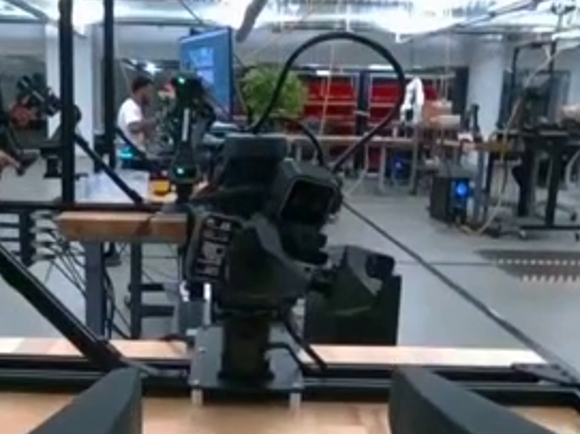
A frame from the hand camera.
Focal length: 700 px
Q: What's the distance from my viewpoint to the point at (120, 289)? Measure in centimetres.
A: 199.5 cm.
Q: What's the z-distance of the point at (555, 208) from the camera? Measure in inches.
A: It's roughly 205.7 in from the lens.
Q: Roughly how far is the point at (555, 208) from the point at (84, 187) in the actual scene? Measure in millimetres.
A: Close to 4146 mm.
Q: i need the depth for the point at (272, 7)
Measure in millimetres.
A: About 4961 mm.
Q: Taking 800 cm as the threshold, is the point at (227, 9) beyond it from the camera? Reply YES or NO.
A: NO.
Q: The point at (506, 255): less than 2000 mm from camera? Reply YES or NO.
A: NO.
